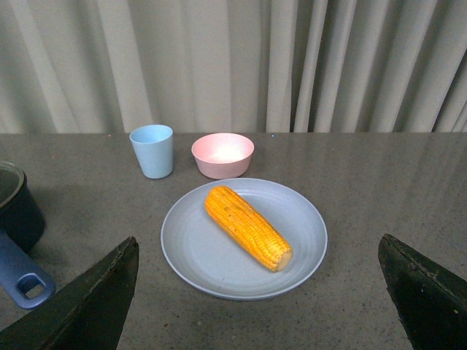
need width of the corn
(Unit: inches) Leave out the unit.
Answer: 2
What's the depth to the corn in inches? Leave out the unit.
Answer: 15
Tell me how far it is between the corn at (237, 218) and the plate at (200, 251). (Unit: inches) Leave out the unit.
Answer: 3
